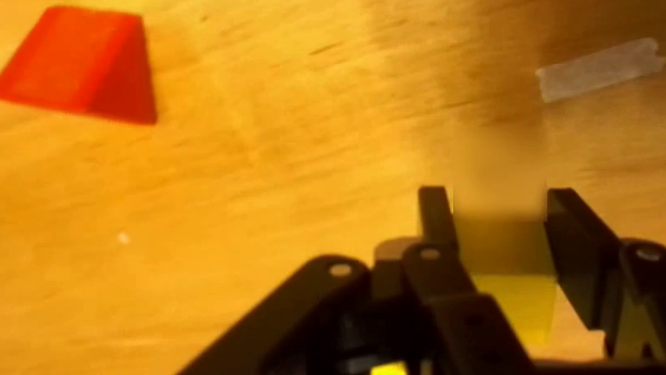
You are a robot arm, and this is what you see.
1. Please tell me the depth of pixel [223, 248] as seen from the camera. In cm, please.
~28.8 centimeters
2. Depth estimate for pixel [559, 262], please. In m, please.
~0.155 meters
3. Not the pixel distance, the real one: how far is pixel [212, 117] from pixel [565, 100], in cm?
~14.1 centimeters
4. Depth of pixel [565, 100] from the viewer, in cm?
~20.7 centimeters
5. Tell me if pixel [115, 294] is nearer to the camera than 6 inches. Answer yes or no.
no
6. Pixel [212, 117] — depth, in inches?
~10.0 inches
